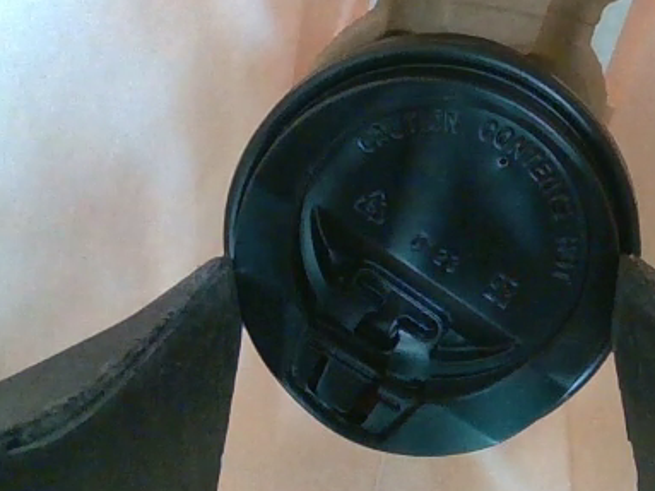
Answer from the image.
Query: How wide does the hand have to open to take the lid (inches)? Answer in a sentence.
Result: My estimate is 3.3 inches.
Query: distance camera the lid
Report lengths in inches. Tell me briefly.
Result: 5.7 inches from the camera.
